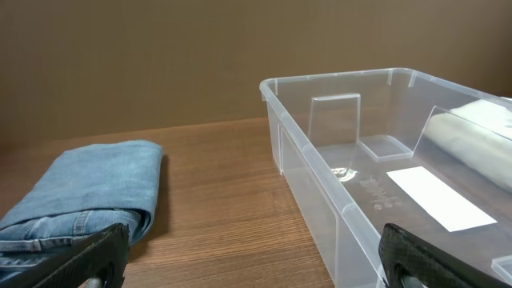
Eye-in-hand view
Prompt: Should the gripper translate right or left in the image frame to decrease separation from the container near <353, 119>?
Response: right

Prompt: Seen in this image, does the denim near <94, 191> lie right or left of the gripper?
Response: left

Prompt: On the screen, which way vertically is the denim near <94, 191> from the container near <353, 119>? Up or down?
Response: down

